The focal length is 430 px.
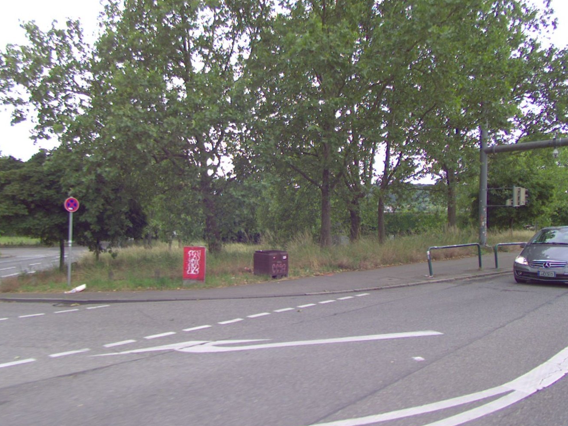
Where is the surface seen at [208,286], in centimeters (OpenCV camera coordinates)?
(-202, 188, 1117)

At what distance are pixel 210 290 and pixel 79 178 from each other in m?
5.80

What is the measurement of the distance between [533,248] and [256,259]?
764 cm

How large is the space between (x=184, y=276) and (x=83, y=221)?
685cm

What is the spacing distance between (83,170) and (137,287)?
18.7 feet

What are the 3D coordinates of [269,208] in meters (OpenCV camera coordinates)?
(-2.12, -0.64, 60.81)

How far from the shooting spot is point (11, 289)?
43.6 ft

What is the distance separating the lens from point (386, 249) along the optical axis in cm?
1661

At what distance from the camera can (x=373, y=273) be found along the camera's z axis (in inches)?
539

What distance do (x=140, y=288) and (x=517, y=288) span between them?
945 centimetres

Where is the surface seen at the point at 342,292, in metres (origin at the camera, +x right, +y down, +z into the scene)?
(1.42, 1.88, 10.77)

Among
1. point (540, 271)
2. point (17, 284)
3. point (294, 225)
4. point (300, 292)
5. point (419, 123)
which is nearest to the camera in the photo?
point (300, 292)

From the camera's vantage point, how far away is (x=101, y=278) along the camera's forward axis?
38.8ft

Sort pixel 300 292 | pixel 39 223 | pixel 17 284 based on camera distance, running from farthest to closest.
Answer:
pixel 39 223 → pixel 17 284 → pixel 300 292

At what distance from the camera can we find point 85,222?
1587 cm

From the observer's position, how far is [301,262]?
1433 cm

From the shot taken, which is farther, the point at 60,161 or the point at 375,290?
the point at 60,161

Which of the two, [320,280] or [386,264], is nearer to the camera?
[320,280]

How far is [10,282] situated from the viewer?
1351cm

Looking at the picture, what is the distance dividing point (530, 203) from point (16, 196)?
28948mm

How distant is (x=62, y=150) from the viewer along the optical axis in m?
13.2

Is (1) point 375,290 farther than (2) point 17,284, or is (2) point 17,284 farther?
(2) point 17,284

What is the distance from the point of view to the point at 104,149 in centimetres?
1430
